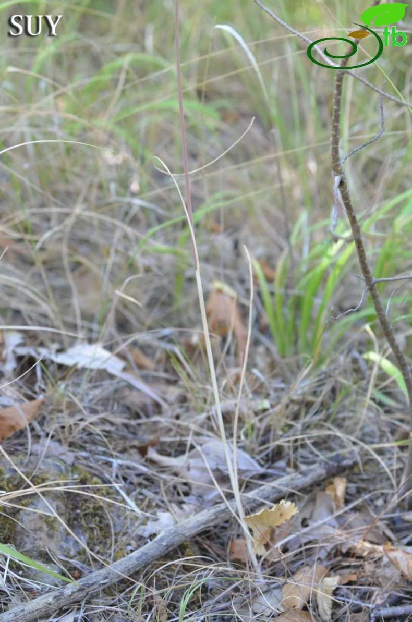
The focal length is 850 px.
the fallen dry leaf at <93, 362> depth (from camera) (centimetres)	56.4
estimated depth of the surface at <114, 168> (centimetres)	69.8
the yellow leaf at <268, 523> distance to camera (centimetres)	47.5
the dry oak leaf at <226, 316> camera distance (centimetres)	61.2
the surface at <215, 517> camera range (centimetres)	48.9
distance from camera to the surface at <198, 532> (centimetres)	48.7
